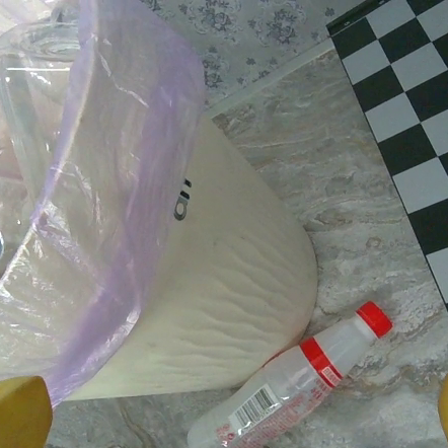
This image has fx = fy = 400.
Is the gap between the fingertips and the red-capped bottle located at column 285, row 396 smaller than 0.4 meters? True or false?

true

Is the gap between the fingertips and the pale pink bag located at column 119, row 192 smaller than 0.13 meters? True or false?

true

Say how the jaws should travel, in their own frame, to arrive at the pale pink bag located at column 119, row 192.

0.049 meters left, 0.024 meters up, 0.081 meters forward

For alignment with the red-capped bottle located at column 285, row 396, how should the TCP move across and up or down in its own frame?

0.036 meters right, 0.181 meters down

